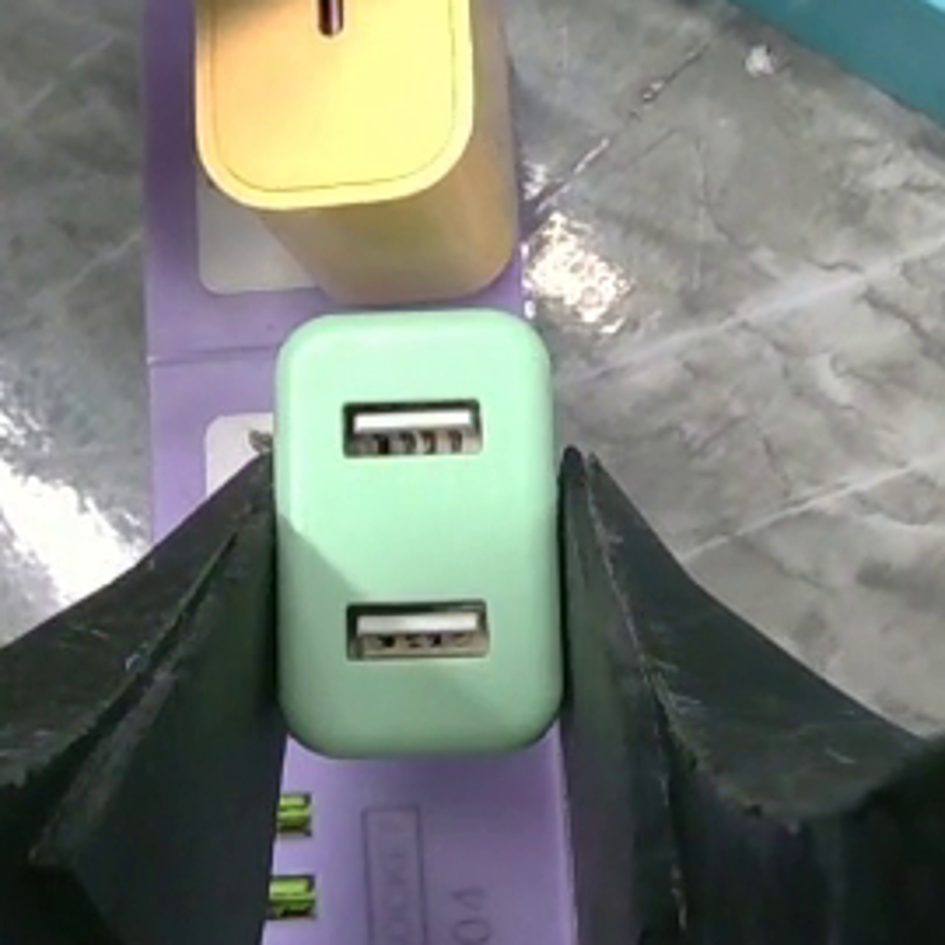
Moving your eyes upward from the bottom of the picture, which do you hit first: the yellow charger at (351, 36) or the purple power strip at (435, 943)?
The purple power strip.
If the picture were mirrored top-to-bottom, would the light teal charger at (421, 628) then sit nearer the top edge than the yellow charger at (351, 36)?
Yes.
Zoomed in at the top of this image and scrolling down, which of the purple power strip or the light teal charger at (421, 628) comes into view first?
The light teal charger.
